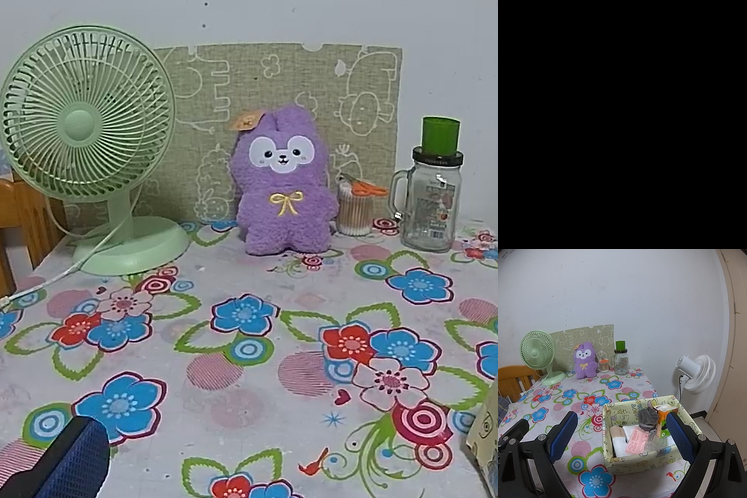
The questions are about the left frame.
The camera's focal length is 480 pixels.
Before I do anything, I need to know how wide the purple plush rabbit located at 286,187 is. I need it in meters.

0.131 m

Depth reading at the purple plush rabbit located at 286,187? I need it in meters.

0.626 m

